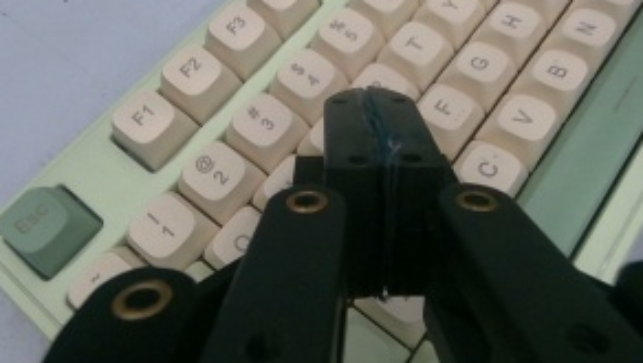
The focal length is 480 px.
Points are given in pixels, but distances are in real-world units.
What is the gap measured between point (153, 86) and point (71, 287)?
2.42 inches

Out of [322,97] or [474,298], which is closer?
[474,298]

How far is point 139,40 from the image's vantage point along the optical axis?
19.9 cm

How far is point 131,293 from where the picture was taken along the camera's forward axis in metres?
0.063

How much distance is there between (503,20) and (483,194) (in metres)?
0.086

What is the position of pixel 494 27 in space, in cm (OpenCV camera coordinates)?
(5.2, -4.6, 13.9)

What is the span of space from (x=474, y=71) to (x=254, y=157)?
66mm

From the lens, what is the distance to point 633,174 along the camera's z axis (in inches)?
4.82

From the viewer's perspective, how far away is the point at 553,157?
4.84 inches

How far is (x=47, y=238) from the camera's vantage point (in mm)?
121

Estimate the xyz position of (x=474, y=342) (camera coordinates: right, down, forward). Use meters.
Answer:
(0.023, 0.024, 0.071)

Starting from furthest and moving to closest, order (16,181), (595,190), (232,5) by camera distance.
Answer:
1. (16,181)
2. (232,5)
3. (595,190)

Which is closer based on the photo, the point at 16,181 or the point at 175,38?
the point at 16,181

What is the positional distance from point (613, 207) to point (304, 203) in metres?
0.089

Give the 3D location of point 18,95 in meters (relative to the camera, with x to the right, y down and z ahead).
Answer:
(-0.122, -0.035, 0.194)

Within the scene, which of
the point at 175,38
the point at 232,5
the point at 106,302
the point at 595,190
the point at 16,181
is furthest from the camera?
the point at 175,38

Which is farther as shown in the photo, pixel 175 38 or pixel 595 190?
pixel 175 38

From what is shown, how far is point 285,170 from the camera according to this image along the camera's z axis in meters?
0.127

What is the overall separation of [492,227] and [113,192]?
106 mm

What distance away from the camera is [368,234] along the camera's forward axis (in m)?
0.084

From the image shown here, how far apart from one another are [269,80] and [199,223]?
48 millimetres

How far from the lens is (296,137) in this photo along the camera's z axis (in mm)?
132

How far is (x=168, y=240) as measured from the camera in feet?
0.393
